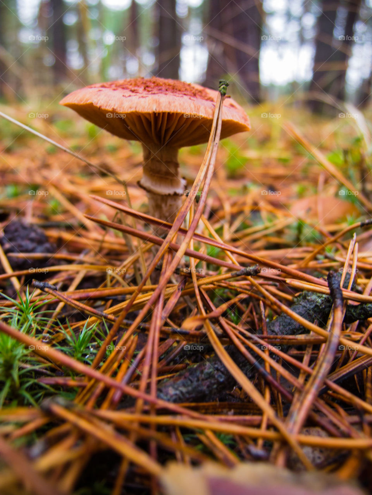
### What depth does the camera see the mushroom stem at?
0.082m

